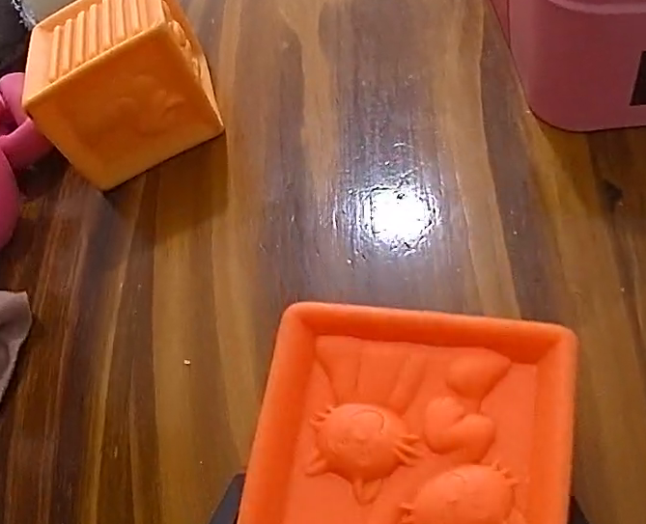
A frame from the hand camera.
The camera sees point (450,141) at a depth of 191mm.
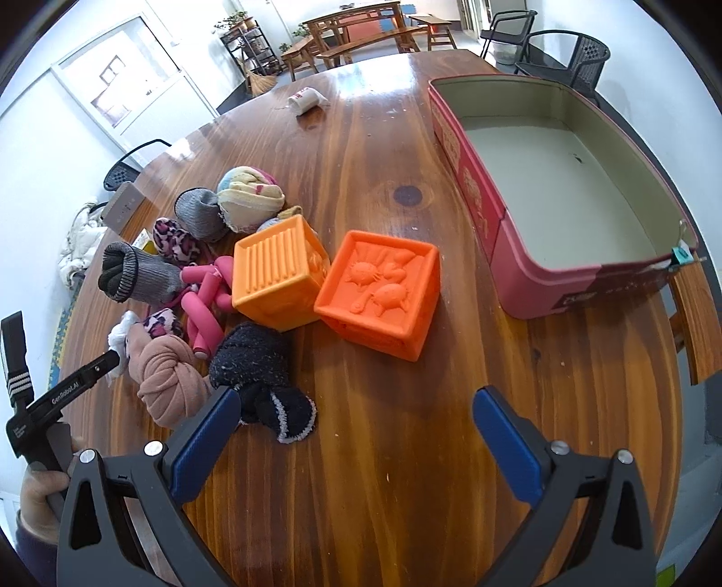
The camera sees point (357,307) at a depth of 137mm.
